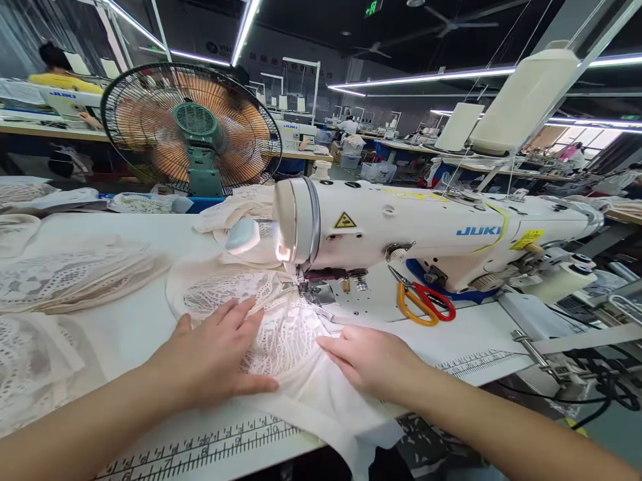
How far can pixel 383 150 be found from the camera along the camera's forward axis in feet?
11.61

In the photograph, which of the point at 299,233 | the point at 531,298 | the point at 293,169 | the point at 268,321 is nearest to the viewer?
the point at 299,233

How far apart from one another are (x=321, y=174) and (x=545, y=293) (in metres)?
0.51

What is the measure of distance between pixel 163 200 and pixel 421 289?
70.7 cm

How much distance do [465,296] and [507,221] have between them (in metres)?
0.22

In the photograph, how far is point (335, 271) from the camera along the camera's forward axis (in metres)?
0.25

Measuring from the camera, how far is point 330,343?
24.9 cm

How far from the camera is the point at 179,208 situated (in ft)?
2.07

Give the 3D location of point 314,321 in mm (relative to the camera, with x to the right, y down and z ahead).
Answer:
(-8, 155, 307)

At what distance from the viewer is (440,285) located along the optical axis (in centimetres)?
37.8

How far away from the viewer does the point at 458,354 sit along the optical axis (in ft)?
0.94

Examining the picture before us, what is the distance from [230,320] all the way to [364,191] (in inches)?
9.47

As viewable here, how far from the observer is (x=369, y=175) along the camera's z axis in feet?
11.02

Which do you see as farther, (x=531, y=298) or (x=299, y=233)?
(x=531, y=298)

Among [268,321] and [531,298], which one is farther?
[531,298]

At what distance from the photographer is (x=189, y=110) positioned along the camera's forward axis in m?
0.55

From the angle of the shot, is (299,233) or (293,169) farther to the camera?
(293,169)

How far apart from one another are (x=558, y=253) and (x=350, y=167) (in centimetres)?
441.4

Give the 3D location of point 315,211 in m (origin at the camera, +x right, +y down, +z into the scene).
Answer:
(-0.004, -0.032, 0.178)

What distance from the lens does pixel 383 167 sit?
11.168 feet

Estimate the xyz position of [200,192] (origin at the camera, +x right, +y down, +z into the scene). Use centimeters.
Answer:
(-36.7, -19.6, 68.7)

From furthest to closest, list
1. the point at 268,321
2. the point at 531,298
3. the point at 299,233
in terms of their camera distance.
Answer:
the point at 531,298, the point at 268,321, the point at 299,233

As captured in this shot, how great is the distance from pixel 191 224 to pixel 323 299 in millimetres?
357
